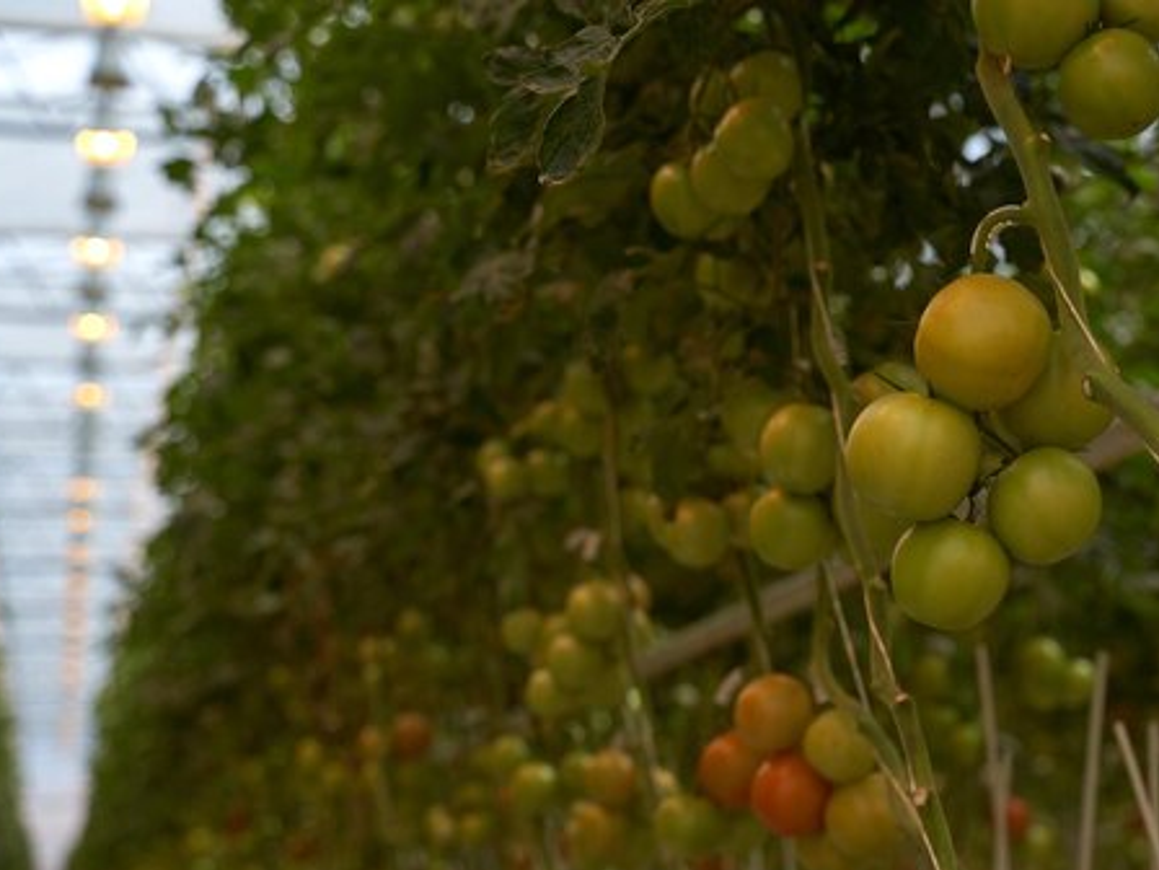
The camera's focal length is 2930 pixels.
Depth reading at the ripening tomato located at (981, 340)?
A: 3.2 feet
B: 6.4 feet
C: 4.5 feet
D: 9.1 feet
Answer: C
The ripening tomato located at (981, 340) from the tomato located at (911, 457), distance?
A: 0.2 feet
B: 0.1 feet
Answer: A
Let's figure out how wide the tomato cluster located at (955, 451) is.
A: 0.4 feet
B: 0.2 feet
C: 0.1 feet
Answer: A
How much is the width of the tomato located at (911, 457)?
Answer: 0.2 feet.
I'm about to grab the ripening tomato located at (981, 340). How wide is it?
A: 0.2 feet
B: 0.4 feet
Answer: A
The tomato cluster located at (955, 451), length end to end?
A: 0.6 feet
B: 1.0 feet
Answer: A
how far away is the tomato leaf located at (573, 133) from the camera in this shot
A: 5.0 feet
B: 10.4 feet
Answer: A
